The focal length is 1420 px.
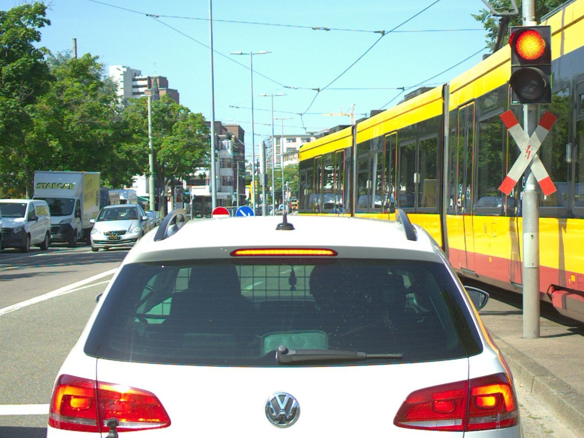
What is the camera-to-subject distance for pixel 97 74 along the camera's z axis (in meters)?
73.2

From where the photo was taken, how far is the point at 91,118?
6421cm

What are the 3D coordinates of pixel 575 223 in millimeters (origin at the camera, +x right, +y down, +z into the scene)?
(2757, 40, 13720)

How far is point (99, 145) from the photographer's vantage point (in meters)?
74.3

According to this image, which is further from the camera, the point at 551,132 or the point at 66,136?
the point at 66,136

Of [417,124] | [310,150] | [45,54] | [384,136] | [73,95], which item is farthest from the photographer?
[73,95]

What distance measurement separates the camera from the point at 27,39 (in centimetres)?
5550

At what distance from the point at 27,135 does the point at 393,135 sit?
29.3 m

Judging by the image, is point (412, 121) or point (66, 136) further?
point (66, 136)

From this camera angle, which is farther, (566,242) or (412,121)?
(412,121)

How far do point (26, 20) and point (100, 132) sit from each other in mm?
11476

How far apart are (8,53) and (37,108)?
3.95m

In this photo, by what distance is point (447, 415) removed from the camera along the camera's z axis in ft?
14.7

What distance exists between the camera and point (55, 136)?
6520 cm

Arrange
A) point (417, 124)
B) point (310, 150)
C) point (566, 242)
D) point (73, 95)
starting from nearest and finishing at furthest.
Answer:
point (566, 242) → point (417, 124) → point (310, 150) → point (73, 95)

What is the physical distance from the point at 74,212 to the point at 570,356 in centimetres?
4704

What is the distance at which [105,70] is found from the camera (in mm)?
73909

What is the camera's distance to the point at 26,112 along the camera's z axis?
5473 cm

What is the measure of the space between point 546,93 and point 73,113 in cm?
5465

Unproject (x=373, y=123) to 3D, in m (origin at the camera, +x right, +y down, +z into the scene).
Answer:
(1.86, -2.17, 32.35)

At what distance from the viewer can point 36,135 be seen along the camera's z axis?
55803mm

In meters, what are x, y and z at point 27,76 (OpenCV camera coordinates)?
(-10.37, -5.54, 55.77)

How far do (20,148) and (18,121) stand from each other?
9283 mm
